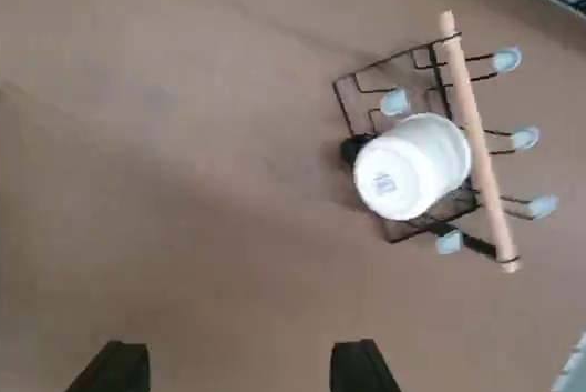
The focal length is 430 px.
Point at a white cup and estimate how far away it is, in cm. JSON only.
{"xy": [410, 167], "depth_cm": 40.2}
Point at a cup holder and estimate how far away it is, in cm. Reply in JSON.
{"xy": [473, 154], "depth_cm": 39.2}
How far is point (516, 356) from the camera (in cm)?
63.8
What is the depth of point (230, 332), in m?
0.59
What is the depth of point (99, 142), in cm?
52.5
